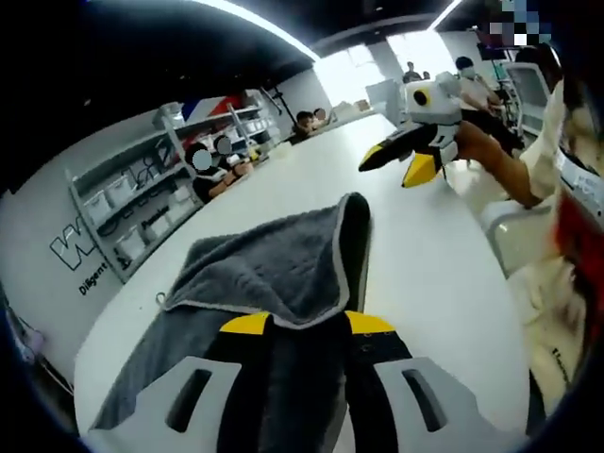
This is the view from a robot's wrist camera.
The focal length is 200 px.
1. what is distance between pixel [320, 81] and pixel [191, 112]
In cm, please.
Estimated: 365.2 cm.
2. Where along the depth axis is pixel [279, 73], counting from the camera in cm?
Somewhere near 427.7 cm.
3. What's the camera depth reading for pixel [320, 81] in cm?
The depth is 461.4 cm.
4. For this image, is pixel [457, 307] less than 4 cm away from the camera?
Nope.
5. Check which of pixel [191, 112] and pixel [433, 234] is farther from the camera.
Pixel [191, 112], it's more distant.
6. How far does the camera sit from pixel [274, 310] in cm?
Its depth is about 15.5 cm.
